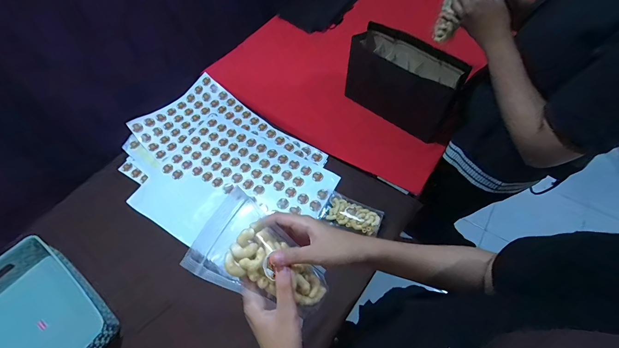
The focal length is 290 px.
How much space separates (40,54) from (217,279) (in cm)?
77.7

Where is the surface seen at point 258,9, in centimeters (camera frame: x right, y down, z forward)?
(-19.2, -61.1, 106.3)

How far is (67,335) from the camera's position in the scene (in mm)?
629

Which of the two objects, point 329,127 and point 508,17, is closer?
point 508,17

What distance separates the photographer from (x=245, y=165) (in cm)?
82.1

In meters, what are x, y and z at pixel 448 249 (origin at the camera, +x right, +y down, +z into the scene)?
(0.191, 0.104, 0.392)

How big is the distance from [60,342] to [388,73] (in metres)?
0.98

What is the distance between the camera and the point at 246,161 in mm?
831

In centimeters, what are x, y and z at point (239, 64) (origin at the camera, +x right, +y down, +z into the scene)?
(-30.0, -46.8, 121.7)

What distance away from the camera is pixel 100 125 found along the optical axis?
0.81 meters

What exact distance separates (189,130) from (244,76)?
0.46 metres

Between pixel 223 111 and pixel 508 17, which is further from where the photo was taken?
pixel 223 111

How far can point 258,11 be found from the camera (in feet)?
3.50

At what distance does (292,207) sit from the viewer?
758 millimetres

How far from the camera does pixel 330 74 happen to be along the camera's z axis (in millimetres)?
1014

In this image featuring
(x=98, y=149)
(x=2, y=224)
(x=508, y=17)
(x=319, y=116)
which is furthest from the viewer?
(x=319, y=116)

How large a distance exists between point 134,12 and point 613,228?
2.67 m

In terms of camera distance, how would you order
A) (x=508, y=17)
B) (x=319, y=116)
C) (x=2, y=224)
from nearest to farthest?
(x=508, y=17)
(x=2, y=224)
(x=319, y=116)

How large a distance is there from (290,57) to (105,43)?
24.03 inches

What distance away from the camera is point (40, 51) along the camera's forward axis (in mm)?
681

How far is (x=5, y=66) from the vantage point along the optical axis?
64.2cm

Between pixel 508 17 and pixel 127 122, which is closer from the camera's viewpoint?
pixel 508 17

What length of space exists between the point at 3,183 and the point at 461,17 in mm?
1100
